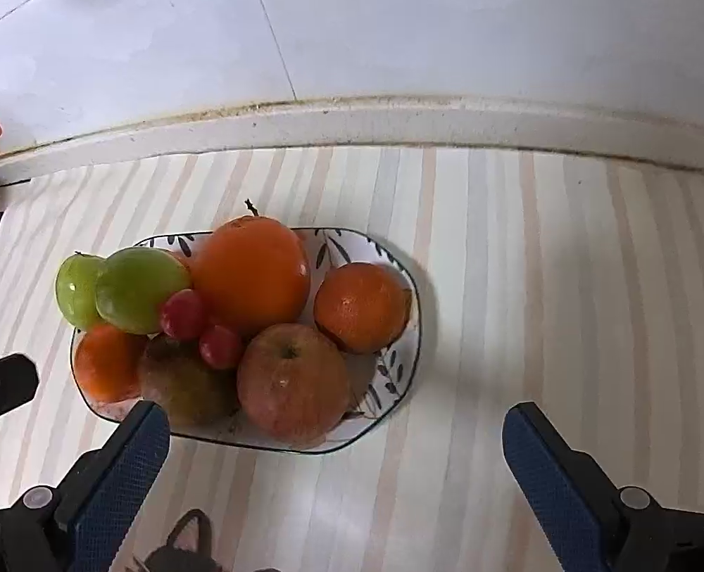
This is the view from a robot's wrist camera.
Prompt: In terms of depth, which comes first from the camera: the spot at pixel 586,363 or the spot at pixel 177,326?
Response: spot at pixel 177,326

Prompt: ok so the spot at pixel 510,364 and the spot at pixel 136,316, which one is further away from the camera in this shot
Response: spot at pixel 510,364

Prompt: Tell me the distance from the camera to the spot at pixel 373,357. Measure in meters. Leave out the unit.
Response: 0.273

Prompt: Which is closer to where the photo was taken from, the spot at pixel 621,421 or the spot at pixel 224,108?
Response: spot at pixel 621,421

